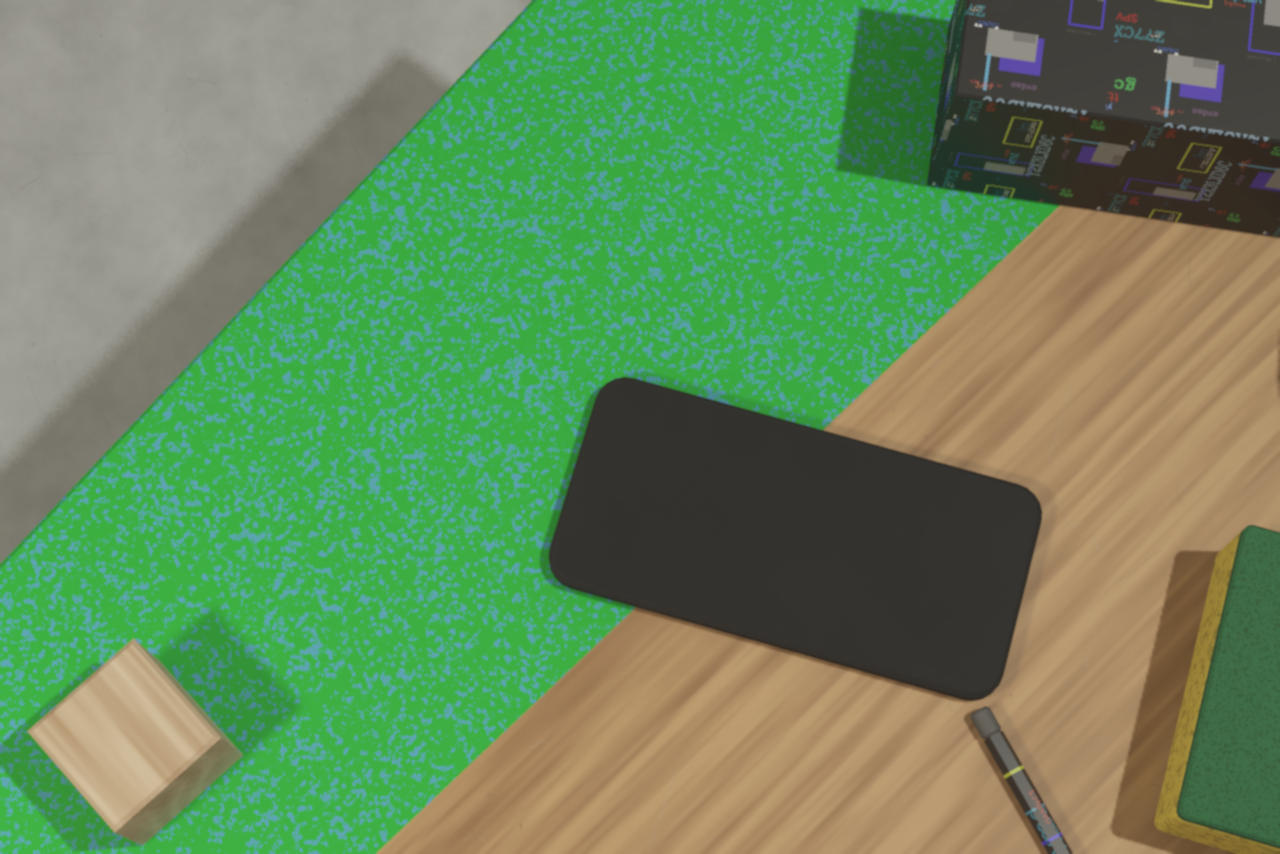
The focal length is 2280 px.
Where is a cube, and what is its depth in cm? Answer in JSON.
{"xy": [135, 743], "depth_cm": 69.7}
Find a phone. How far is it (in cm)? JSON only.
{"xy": [797, 538], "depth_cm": 74.8}
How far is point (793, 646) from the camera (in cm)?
74.0
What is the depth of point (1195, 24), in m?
0.724
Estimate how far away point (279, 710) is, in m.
0.742
